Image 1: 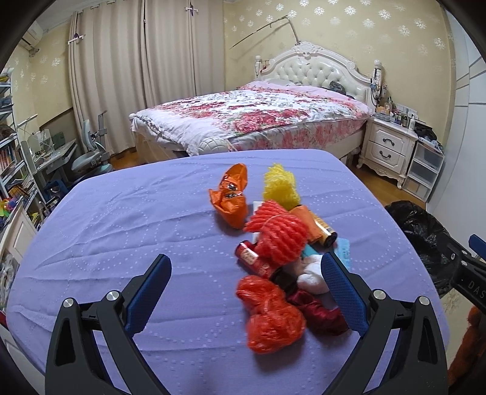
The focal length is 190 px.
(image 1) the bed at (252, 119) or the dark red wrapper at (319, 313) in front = the dark red wrapper
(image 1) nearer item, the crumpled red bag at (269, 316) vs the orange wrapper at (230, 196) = the crumpled red bag
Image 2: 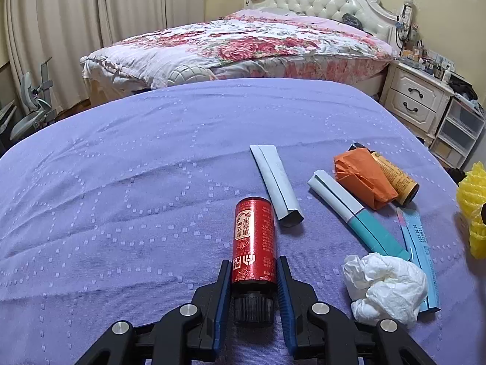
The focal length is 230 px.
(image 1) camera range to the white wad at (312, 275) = 6 in
